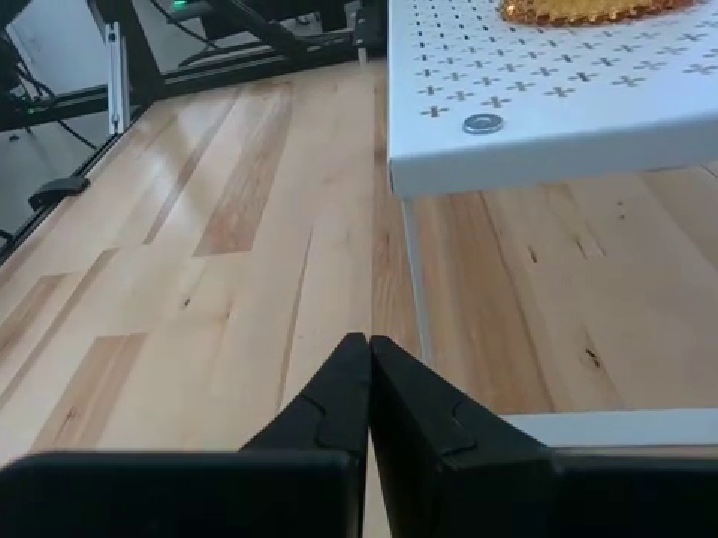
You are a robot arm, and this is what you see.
**Range to the point at column 416, row 130? Report lengths in cm. Reply in plain English.**
The camera is separated from the point at column 416, row 130 by 12.5 centimeters.

**Say which is nearer to the lens: the point at column 222, row 126 or the point at column 527, row 429. Reply in plain English.**
Looking at the point at column 222, row 126 and the point at column 527, row 429, what sits nearer the lens is the point at column 527, row 429.

**Need to know how much deeper the point at column 631, row 287 is than the point at column 483, row 183. Report lengths in cm. Reply in plain English.**
Subtracting the depth of the point at column 483, row 183 from that of the point at column 631, row 287 gives 13.4 centimeters.

**At what distance from the camera does the point at column 190, row 405 appear? Report lengths in cm. Reply in plain English.**
Along the camera's viewing axis, the point at column 190, row 405 is 24.0 centimeters out.

**How far off is the point at column 364, row 220 from whoever took this picture? Report lengths in cm. Reply in plain English.**
The camera is separated from the point at column 364, row 220 by 34.3 centimeters.

**How much is the distance from the point at column 364, row 220 to the point at column 631, row 287? Report lengths in cm. Reply in plain English.**
The point at column 631, row 287 lies at a distance from the point at column 364, row 220 of about 16.6 centimeters.

